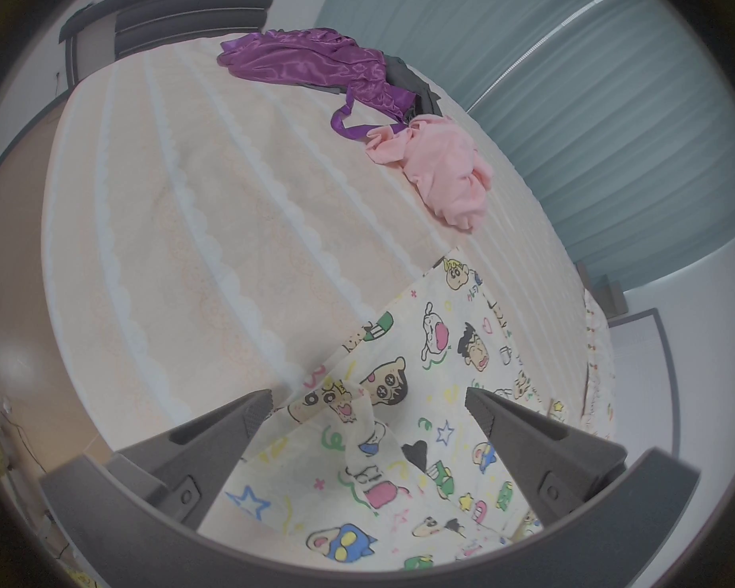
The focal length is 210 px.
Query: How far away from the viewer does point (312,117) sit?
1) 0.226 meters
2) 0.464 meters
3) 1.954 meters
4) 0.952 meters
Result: 1
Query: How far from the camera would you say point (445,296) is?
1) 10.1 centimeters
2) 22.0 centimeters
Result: 2
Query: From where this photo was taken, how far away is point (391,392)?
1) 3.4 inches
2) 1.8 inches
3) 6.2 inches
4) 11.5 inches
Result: 3
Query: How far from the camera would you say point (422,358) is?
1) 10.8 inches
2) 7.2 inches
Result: 2
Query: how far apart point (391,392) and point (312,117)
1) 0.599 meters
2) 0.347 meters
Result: 2
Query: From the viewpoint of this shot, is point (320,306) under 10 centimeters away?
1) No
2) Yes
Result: 1
